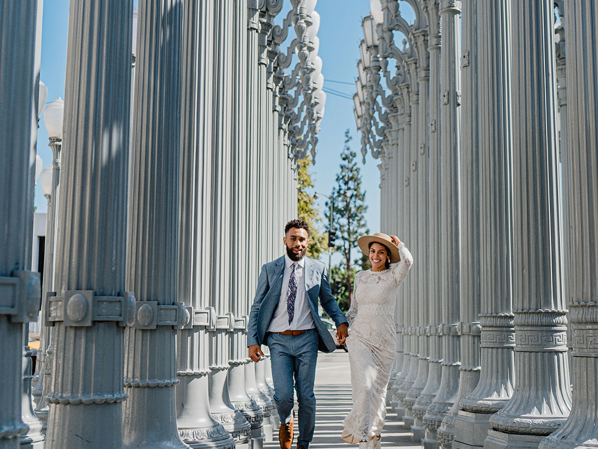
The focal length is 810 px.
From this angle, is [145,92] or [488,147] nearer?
[145,92]

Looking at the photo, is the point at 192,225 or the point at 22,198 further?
the point at 192,225

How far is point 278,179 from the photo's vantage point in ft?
68.9

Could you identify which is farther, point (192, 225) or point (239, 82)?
point (239, 82)

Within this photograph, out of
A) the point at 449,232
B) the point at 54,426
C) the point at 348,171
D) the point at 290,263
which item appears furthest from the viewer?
the point at 348,171

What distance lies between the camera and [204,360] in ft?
25.1

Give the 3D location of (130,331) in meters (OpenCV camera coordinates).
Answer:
(-1.29, 0.82, 6.35)

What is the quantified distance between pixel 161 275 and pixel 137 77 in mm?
1590

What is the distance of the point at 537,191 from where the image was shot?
270 inches

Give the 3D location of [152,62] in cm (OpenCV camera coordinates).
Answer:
(-116, -129, 651)

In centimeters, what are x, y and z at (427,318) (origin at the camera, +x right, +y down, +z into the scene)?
(274, 200, 1723)

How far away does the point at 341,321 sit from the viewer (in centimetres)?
956

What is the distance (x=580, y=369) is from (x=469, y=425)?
241cm

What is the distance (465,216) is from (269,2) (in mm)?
8792

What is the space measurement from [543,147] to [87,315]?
160 inches

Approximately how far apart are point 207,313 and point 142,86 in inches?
93.1

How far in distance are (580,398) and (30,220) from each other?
147 inches

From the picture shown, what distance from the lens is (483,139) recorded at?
8.36 m

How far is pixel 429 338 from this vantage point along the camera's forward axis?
578 inches

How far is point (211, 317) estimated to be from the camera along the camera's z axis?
8.22m

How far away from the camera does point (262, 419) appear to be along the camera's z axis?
11.7m

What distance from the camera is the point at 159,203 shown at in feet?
21.0

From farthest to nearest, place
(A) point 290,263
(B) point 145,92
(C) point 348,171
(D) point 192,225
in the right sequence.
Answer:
(C) point 348,171, (A) point 290,263, (D) point 192,225, (B) point 145,92
